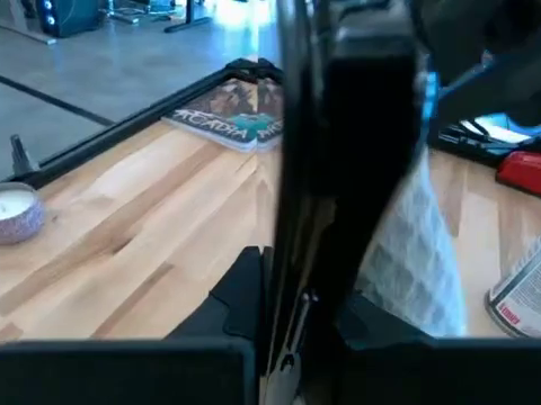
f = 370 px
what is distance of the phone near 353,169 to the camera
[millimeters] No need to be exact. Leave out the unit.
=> 50
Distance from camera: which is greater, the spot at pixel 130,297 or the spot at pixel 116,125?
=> spot at pixel 116,125
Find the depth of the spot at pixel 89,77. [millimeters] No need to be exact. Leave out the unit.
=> 2565
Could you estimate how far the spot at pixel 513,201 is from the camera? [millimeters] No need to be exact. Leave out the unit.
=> 535
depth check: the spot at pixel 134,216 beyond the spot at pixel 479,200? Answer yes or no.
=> no
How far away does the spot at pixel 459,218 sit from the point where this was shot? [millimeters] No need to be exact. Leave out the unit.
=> 483
